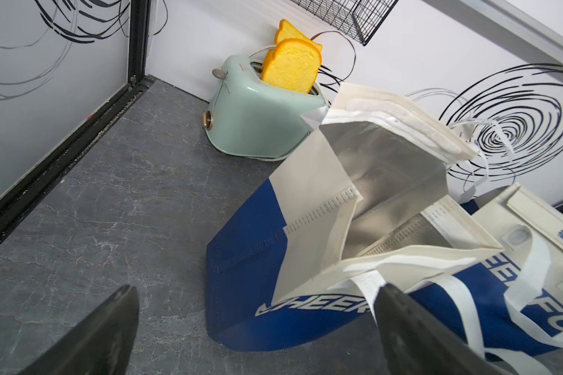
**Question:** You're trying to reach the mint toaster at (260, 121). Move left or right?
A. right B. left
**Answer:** A.

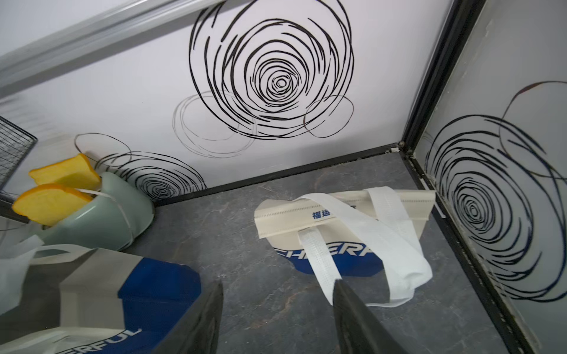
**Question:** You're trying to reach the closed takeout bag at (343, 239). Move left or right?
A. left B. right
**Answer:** B.

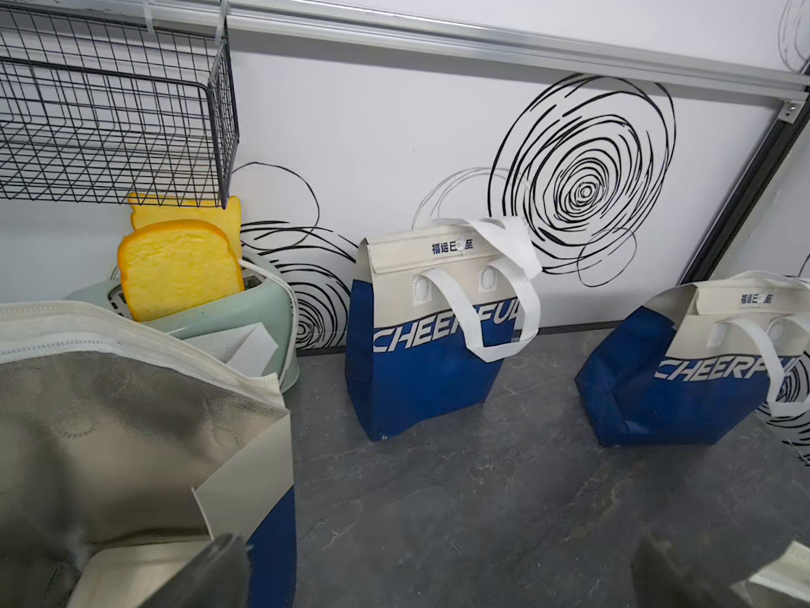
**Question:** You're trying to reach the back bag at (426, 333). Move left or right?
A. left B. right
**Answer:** A.

